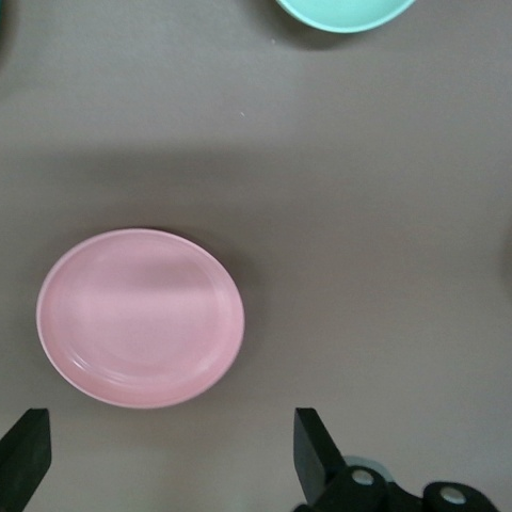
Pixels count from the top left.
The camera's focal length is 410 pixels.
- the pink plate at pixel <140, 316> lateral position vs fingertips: Left: 5.1 cm.
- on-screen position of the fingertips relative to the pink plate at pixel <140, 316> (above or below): Below.
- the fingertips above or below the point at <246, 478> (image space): Above.
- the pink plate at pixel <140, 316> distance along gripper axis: 25.8 cm.
